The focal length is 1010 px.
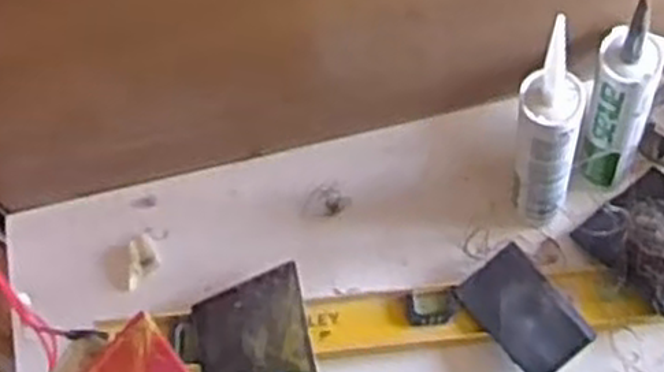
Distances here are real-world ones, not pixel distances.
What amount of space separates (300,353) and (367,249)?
0.119 metres

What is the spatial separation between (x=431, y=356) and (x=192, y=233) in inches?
10.05

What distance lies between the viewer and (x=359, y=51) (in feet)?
2.728

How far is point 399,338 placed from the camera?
0.887 m

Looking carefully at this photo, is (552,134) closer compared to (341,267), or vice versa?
(552,134)

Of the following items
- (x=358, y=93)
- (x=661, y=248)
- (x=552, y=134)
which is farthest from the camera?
(x=358, y=93)

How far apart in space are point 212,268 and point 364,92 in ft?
0.704

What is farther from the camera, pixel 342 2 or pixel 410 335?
pixel 410 335

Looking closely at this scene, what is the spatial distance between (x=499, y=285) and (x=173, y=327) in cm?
28.6

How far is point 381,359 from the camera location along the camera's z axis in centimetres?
88.8

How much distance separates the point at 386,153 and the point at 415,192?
50mm

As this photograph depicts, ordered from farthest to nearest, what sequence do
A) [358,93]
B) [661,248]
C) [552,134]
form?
1. [358,93]
2. [661,248]
3. [552,134]

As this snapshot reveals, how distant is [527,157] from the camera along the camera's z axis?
81.0cm

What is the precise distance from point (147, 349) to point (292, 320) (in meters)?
0.236

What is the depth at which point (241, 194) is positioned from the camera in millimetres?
986

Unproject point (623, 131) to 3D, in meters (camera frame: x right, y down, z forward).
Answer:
(0.239, -0.044, 0.811)

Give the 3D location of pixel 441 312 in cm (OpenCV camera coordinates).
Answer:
(9.6, 11.1, 88.7)

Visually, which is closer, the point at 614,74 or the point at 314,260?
the point at 614,74

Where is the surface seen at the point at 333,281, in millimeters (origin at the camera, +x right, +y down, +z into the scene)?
(2, 86, 926)

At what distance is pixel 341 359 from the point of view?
892 millimetres

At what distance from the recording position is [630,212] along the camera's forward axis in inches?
33.49

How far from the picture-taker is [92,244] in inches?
37.92

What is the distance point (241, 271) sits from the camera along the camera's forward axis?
944 mm
